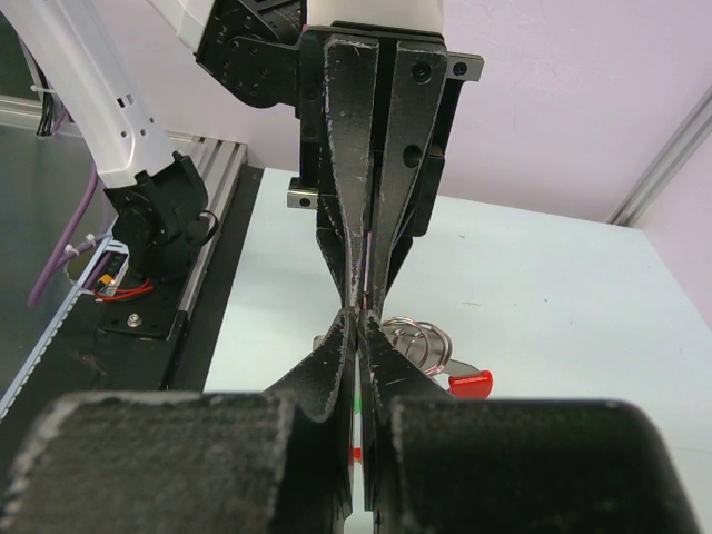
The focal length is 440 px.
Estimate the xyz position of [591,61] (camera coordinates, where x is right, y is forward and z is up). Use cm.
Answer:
(34.4, 64.2, 31.0)

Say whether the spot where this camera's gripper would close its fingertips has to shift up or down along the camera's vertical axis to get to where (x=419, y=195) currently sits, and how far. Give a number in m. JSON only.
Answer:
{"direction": "up", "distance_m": 0.053}

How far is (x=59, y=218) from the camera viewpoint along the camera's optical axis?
55.1cm

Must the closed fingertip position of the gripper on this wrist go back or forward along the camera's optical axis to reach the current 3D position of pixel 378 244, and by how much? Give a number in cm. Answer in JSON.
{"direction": "forward", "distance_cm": 3.7}

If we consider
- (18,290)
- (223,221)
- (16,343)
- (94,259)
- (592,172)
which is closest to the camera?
(16,343)

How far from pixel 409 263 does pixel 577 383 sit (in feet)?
0.86

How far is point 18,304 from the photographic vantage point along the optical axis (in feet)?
1.50

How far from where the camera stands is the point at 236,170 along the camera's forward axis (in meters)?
0.69

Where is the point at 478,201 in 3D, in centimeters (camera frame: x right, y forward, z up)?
(20.5, 75.8, 11.8)

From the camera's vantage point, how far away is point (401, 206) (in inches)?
7.40

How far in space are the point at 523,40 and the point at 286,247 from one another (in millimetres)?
452

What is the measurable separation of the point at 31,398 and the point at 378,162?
15.87 inches

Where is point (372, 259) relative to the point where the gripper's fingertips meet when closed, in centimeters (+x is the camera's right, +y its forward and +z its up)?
(0.6, 3.7, 2.1)

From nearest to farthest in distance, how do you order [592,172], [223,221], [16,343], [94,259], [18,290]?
[16,343] → [18,290] → [94,259] → [223,221] → [592,172]

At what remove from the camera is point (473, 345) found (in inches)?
21.34

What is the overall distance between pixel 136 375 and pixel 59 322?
11.1cm

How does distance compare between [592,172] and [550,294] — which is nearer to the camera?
[550,294]

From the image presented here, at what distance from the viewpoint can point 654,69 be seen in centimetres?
65.0

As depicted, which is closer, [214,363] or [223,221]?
[214,363]

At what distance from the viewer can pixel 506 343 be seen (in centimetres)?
55.5

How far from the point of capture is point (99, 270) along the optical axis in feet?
1.66

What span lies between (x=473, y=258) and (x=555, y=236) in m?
0.18

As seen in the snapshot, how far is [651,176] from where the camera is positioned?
2.523 feet

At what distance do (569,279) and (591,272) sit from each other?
53 millimetres

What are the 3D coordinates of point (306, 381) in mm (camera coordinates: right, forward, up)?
(-11, 87, -22)

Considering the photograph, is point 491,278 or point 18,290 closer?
point 18,290

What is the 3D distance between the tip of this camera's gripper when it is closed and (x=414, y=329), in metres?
0.04
